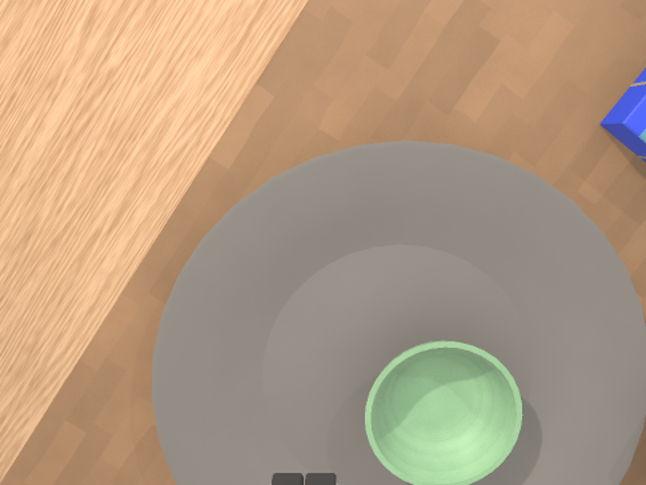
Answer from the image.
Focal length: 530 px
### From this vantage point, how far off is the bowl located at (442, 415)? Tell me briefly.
It's 29.5 cm away.

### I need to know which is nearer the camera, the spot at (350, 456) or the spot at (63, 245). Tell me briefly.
the spot at (350, 456)

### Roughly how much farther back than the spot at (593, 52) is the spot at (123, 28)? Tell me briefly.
Looks like 59.7 cm.

